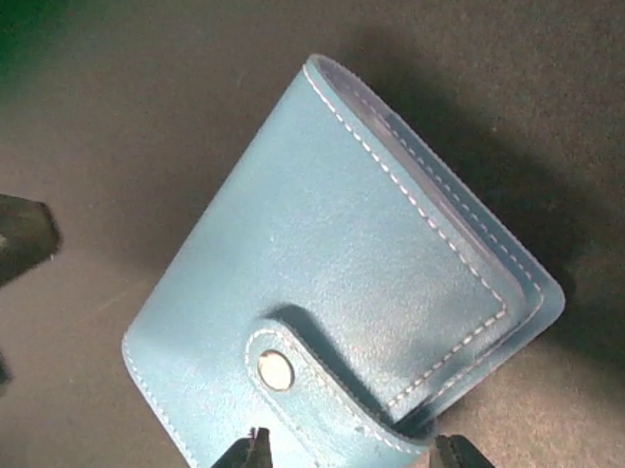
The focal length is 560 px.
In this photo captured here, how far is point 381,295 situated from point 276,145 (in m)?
0.04

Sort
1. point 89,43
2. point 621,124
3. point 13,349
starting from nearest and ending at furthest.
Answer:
point 621,124 → point 89,43 → point 13,349

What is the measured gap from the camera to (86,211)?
0.21 meters

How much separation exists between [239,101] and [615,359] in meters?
0.12

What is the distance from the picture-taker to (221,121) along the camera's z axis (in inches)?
6.56

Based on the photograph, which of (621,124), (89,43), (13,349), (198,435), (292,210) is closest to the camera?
(621,124)

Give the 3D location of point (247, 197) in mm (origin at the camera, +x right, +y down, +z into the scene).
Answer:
(-15, -9, 135)

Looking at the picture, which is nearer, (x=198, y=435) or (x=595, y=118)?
(x=595, y=118)

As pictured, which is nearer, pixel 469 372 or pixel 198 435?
pixel 469 372

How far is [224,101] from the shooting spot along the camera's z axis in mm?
165

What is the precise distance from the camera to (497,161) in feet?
0.40

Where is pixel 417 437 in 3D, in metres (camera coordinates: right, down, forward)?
(0.022, 0.043, 0.117)

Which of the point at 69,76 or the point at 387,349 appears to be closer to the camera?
the point at 387,349

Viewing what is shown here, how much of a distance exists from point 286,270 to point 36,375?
16.6cm

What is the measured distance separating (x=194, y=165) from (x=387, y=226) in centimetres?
8.2

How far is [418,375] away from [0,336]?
0.715 ft

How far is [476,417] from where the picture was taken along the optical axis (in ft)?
0.41

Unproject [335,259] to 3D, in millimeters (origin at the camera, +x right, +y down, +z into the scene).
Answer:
(5, 5, 121)

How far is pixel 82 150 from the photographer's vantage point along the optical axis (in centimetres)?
20.7

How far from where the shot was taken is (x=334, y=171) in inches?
4.70

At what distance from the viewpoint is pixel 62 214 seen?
0.22m

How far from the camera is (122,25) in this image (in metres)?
0.19
